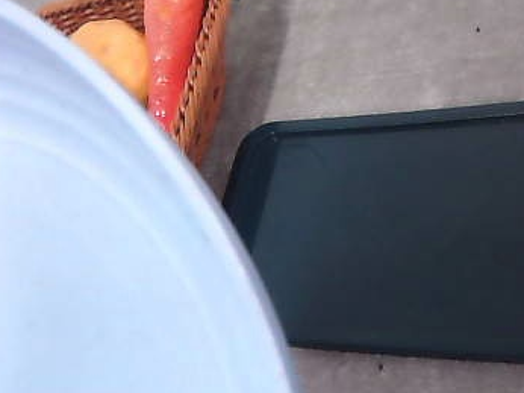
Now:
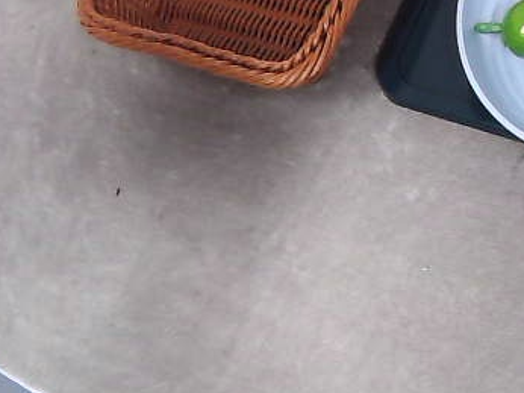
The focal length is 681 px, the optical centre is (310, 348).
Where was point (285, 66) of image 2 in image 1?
hidden
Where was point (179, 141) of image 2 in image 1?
out of view
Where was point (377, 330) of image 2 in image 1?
out of view
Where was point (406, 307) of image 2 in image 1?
out of view
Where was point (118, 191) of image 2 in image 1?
out of view
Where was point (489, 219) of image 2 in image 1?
out of view
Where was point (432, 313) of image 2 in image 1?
out of view
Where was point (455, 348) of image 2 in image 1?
out of view
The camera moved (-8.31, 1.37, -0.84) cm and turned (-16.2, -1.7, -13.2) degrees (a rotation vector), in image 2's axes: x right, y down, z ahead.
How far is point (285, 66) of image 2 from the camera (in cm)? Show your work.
Same point in image 1: hidden, so can't triangulate
Estimated depth ≈ 38.7 cm
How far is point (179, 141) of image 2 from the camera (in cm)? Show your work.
Same point in image 1: out of view, so can't triangulate
Estimated depth ≈ 48.4 cm
